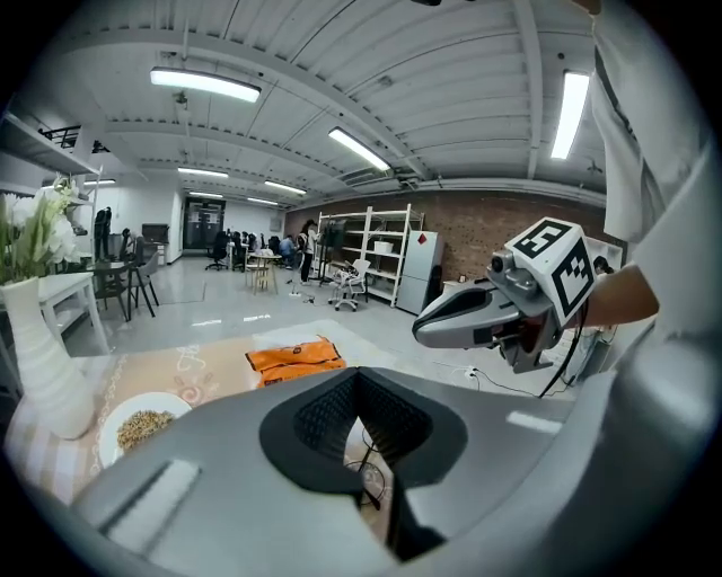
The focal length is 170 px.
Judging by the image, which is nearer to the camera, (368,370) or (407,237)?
(368,370)

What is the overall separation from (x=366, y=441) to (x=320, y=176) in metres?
4.96

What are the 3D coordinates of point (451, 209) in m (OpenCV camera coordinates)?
(1.958, -1.521, 2.956)

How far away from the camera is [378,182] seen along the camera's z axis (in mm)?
3509

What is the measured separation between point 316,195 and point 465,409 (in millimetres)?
6023

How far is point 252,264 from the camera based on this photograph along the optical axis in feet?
10.47

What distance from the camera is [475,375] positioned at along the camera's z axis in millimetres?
1454

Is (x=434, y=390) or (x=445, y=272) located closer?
(x=434, y=390)

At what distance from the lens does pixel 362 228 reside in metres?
4.13

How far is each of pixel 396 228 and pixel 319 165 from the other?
90.64 inches

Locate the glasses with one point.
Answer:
(368, 481)

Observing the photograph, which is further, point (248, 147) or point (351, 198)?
point (351, 198)

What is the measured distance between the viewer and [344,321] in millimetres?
2414

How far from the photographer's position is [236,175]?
3577mm

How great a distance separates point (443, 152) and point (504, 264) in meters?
3.36

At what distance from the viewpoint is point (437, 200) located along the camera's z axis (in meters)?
3.14

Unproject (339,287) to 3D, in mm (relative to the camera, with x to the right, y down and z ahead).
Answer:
(-249, 53, 2775)

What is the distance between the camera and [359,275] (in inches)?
112.47
